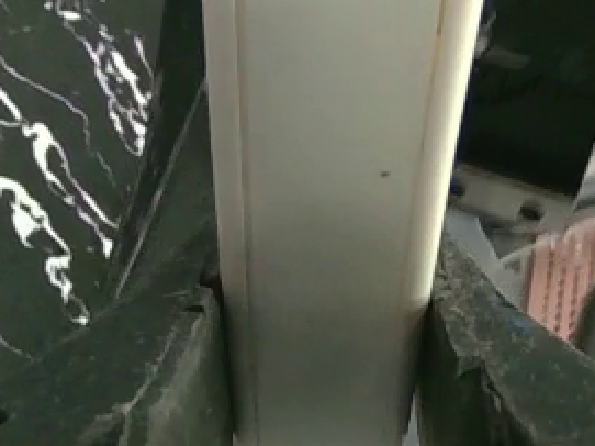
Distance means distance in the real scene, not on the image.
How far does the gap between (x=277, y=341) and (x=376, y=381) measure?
14 mm

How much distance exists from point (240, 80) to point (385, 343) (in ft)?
0.132

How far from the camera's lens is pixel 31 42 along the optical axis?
1.744ft

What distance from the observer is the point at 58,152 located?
0.529 m

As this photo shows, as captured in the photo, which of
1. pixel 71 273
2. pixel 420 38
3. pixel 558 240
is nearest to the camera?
pixel 420 38

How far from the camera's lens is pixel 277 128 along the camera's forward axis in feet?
0.295

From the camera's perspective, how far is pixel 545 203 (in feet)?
0.774

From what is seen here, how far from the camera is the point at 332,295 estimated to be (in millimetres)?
107

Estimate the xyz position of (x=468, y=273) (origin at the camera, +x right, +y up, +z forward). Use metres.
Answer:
(0.021, -0.006, 0.116)

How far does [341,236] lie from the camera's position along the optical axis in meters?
0.100

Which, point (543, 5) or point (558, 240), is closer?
point (543, 5)

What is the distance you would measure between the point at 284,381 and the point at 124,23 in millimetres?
511

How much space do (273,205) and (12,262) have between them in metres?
0.415

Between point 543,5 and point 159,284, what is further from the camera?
point 543,5

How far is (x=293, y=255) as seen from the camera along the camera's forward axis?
102 millimetres

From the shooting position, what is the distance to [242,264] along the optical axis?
104 mm

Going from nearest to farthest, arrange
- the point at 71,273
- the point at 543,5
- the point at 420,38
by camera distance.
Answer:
the point at 420,38 < the point at 543,5 < the point at 71,273

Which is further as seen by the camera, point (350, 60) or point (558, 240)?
point (558, 240)

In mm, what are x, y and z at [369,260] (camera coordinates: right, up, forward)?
(8, -4, 102)

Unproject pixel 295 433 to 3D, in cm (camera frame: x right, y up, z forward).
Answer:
(0.0, -2.7, 12.6)

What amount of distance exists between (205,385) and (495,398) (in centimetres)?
3.9

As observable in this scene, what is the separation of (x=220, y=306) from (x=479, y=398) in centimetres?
3.8

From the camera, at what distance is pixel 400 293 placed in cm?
10.6
